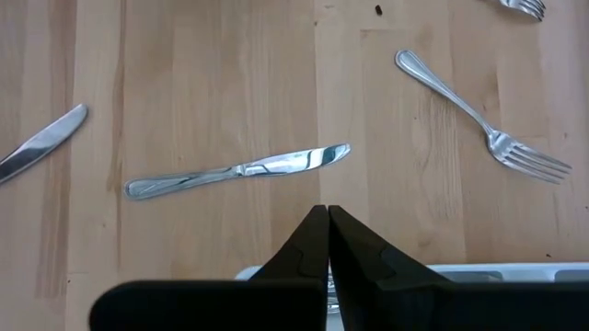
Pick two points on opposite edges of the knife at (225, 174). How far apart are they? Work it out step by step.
True size ≈ 21.4 cm
Edges: (124, 192), (348, 153)
Size in pixels = √((348 − 124)² + (192 − 153)²) = 227 px
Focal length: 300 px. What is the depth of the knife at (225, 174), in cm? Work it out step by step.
Distance from the camera = focal length × true size ÷ size in pixels = 300 × 21.4 ÷ 227 = 28.3 cm
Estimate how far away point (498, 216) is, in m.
0.290
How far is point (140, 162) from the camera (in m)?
0.279
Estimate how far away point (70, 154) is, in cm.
27.7
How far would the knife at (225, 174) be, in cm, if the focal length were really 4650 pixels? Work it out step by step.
Distance from the camera = focal length × true size ÷ size in pixels = 4650 × 21.4 ÷ 227 = 438.4 cm
